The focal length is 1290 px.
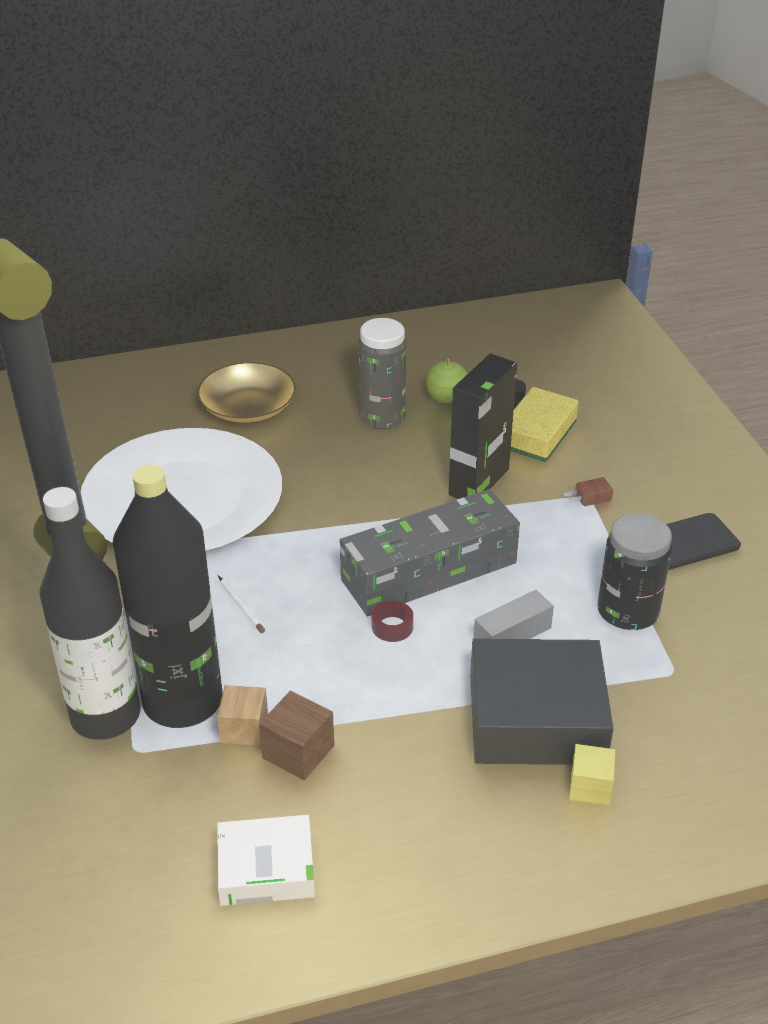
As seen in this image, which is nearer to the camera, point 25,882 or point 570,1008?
point 25,882

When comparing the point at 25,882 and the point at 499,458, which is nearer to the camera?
the point at 25,882

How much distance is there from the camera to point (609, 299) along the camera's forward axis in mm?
2046

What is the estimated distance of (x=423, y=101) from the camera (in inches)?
71.21

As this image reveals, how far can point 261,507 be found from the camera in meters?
1.630

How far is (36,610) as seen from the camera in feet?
4.950

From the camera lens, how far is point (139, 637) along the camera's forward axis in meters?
1.295

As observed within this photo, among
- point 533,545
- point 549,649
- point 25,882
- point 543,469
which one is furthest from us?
point 543,469

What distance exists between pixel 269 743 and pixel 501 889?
0.905 feet

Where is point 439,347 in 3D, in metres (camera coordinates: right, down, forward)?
(0.084, -0.248, 1.940)

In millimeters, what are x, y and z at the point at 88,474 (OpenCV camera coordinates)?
(-385, -49, 1675)

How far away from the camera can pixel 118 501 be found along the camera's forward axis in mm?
1651

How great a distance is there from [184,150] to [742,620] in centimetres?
96.5

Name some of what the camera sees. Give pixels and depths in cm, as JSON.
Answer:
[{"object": "pen", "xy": [241, 605], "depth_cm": 150.5}, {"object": "charger", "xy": [591, 492], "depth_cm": 164.2}]

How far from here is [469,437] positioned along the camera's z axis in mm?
1592

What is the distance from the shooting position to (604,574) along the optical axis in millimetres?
1459

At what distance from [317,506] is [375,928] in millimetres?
613

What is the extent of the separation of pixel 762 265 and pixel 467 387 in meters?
2.652
